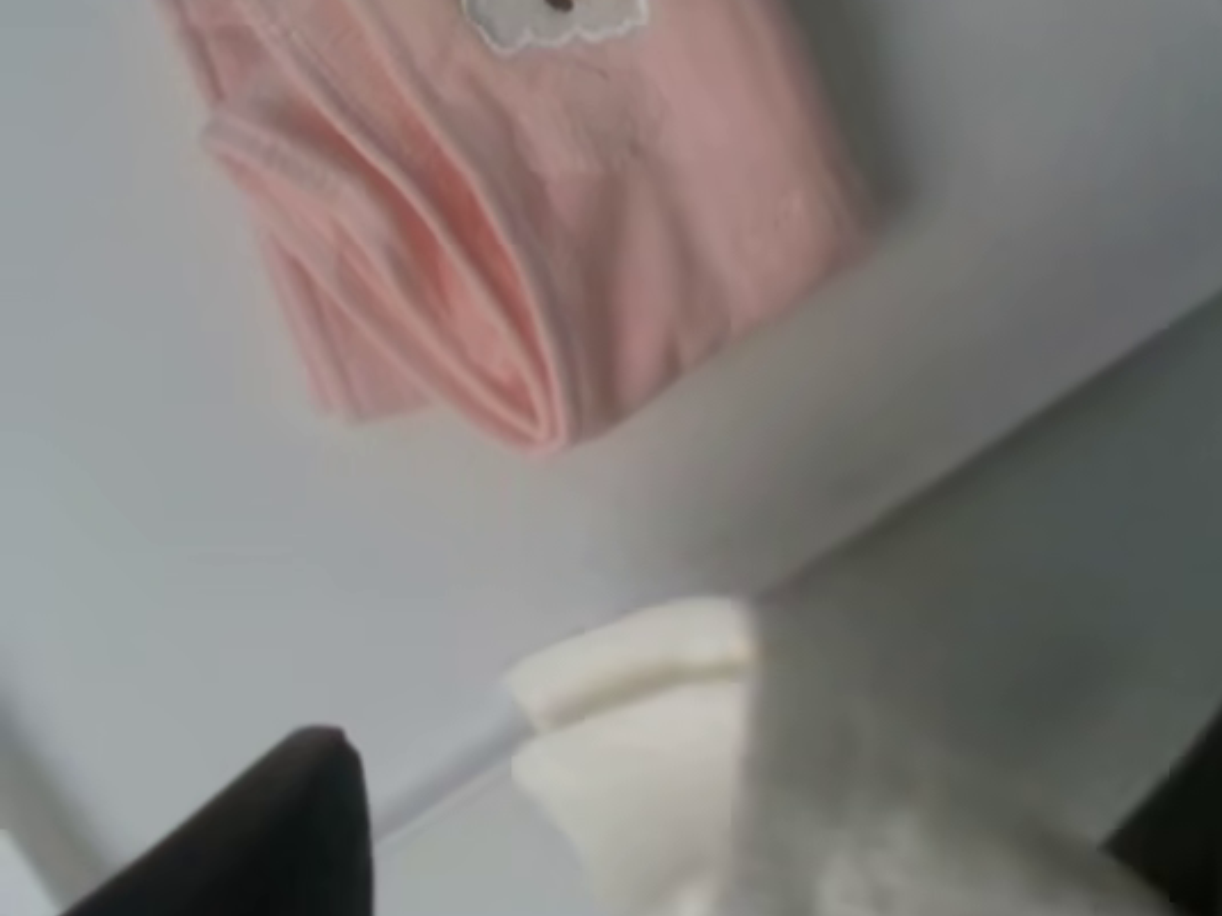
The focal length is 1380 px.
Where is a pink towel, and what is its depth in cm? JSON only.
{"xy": [492, 177], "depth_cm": 26.2}
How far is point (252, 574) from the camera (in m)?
0.319
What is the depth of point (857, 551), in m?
0.351
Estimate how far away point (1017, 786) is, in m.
0.360
